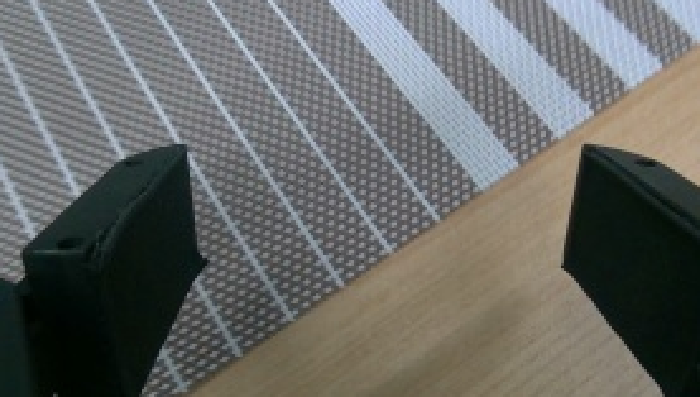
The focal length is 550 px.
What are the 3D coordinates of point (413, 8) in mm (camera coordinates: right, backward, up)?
(18, -155, 54)

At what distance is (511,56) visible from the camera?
149 millimetres

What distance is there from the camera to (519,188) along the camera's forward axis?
14.0 centimetres

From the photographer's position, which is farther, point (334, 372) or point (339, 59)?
point (339, 59)

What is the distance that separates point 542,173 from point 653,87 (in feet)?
0.130

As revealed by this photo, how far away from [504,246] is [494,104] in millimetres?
38

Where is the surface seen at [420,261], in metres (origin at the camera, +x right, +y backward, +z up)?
(0.017, -0.135, -0.016)

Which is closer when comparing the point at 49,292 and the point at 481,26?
the point at 49,292

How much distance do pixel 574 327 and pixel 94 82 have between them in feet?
0.461

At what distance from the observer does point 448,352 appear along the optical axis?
0.420ft

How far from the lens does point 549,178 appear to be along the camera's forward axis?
0.141 meters

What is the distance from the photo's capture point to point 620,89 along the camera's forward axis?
0.473 ft

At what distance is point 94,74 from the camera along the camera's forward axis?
0.152m

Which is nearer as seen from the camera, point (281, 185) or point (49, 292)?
point (49, 292)

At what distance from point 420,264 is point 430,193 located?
0.059 feet

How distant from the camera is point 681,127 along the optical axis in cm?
14.2

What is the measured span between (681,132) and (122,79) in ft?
0.491

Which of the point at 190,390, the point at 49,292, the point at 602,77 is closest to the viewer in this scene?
the point at 49,292

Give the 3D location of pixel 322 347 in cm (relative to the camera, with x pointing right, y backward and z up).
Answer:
(-0.6, -12.9, -3.5)

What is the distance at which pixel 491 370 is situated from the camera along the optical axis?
0.415 ft

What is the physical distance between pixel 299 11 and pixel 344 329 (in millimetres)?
89

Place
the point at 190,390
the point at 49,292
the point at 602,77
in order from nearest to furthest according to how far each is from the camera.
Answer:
the point at 49,292 → the point at 190,390 → the point at 602,77

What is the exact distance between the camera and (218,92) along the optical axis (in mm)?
149
